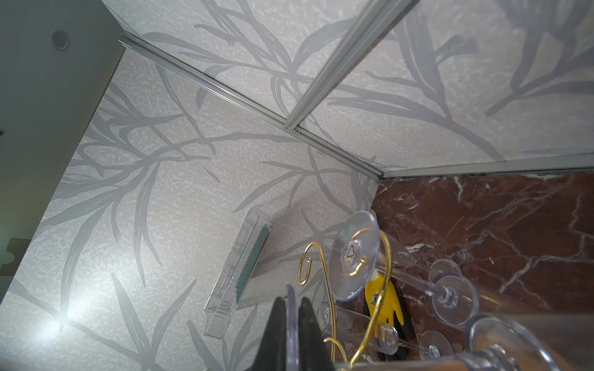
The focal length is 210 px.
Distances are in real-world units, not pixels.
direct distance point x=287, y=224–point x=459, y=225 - 0.491 meters.
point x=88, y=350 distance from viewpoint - 0.637 meters.
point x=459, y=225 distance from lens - 0.443 meters.
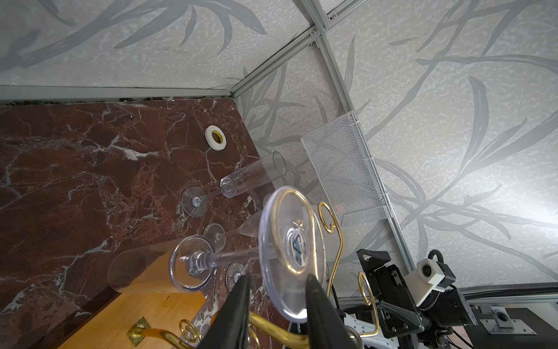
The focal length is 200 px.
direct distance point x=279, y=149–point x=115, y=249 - 0.618 meters.
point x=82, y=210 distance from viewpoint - 0.298 meters.
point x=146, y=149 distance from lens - 0.408 meters.
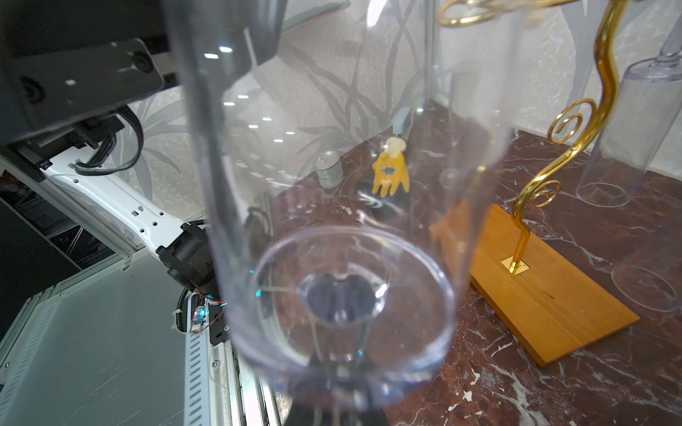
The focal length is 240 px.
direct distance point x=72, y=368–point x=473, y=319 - 0.724 meters.
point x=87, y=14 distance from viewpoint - 0.093 meters.
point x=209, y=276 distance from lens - 0.416 meters.
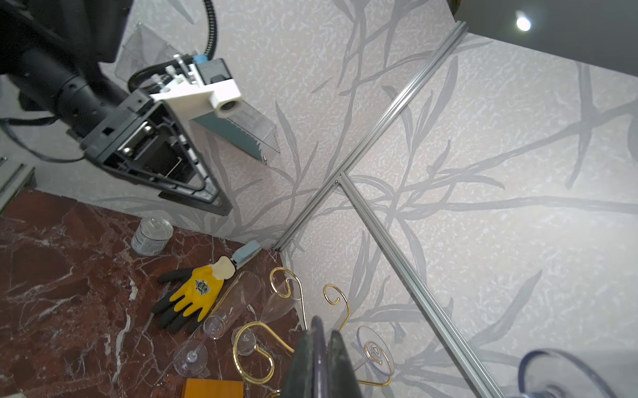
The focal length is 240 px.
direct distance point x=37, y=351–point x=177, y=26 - 0.597 meters.
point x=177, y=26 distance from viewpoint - 0.511 meters.
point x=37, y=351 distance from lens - 0.372 meters.
